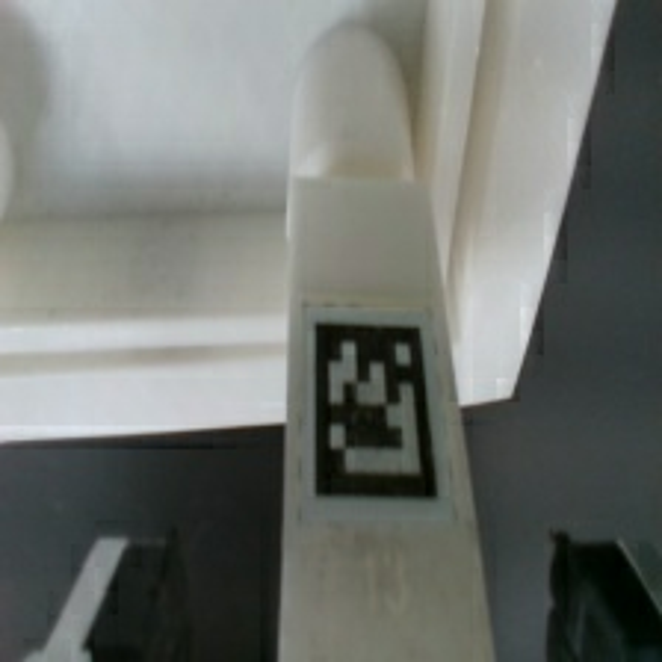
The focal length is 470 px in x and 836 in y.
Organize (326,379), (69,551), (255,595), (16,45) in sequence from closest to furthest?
(326,379) → (16,45) → (69,551) → (255,595)

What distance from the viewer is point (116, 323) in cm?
13.4

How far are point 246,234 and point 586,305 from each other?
12.4 cm

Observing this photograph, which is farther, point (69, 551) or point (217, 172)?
point (69, 551)

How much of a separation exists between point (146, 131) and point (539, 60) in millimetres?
103

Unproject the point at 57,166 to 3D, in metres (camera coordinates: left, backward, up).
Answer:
(0.082, -0.139, 0.027)

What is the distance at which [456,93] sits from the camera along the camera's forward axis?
0.332ft

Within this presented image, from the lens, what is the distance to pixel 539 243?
119 millimetres

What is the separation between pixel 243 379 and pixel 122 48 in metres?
0.06

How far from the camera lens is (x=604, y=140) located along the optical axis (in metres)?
0.14

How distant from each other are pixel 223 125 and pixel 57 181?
2.08 inches

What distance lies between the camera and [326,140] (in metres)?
0.11

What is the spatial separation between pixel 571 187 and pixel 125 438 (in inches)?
7.34

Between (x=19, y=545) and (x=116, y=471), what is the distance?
8.0cm

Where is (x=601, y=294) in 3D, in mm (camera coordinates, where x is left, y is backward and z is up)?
(-96, -170, 7)

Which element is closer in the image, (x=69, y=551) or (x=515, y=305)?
(x=515, y=305)

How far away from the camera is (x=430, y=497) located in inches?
2.83

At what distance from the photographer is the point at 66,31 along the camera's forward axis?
0.12 metres

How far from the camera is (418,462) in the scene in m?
0.07

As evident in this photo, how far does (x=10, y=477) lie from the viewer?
22.1cm

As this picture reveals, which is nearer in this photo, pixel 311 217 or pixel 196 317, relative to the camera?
pixel 311 217

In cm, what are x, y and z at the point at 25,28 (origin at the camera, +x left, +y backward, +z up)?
(8.0, -12.0, 4.3)

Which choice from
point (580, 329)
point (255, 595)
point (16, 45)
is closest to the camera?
point (16, 45)
